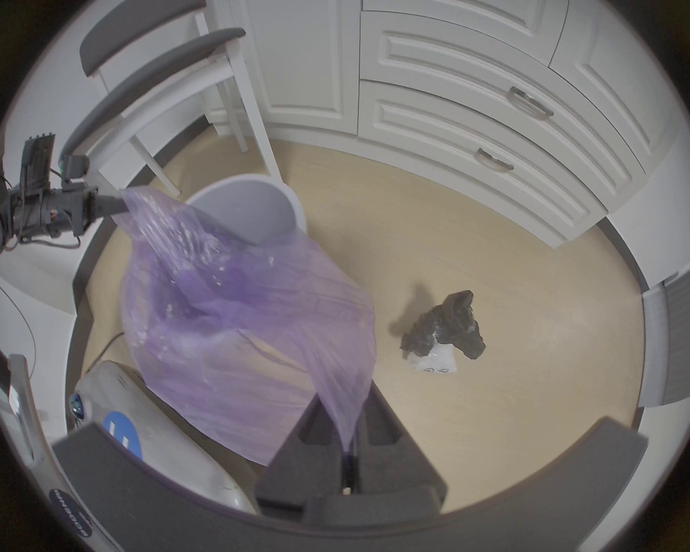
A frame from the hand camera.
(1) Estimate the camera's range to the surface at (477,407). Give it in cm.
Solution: Its depth is about 31.0cm.
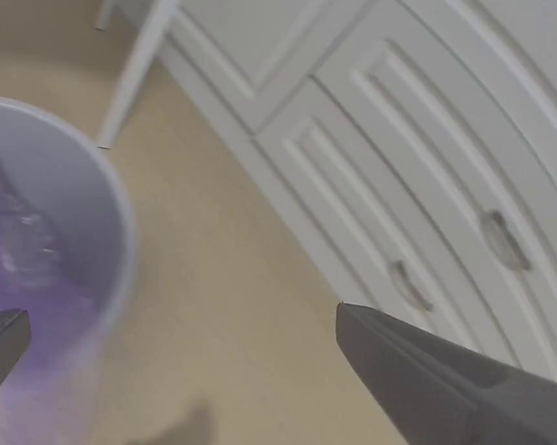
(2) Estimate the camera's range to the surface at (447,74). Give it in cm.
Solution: Its depth is about 44.2cm.
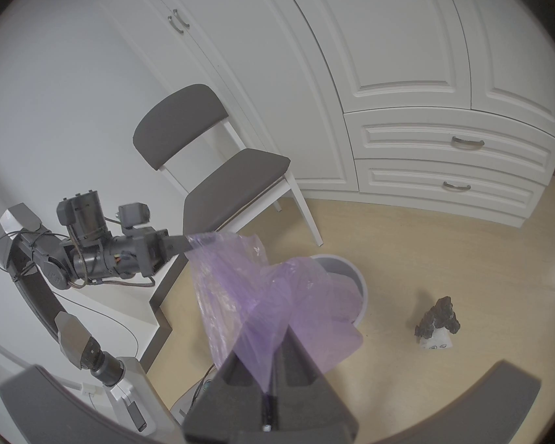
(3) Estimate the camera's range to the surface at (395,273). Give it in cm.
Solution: Its depth is about 53.4cm.
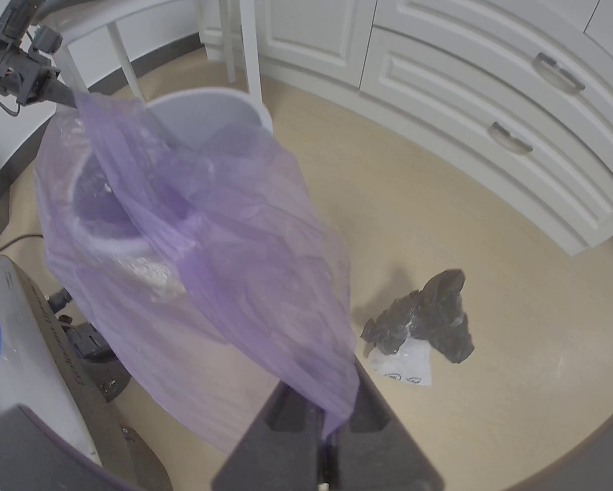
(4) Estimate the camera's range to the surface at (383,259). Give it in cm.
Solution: Its depth is about 39.8cm.
